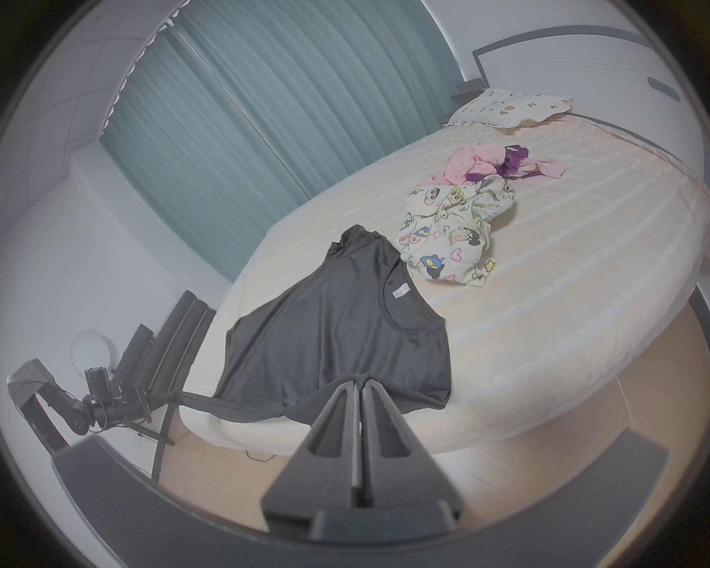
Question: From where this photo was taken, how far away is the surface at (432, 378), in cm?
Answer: About 21.9 centimeters

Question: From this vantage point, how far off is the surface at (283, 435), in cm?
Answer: About 27.5 centimeters

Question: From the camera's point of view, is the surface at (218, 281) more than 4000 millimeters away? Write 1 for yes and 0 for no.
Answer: 0

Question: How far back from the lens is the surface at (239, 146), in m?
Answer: About 1.310 meters

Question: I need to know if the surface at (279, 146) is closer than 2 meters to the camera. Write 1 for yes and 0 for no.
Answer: 1

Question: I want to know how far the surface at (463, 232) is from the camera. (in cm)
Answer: About 26.9 centimeters

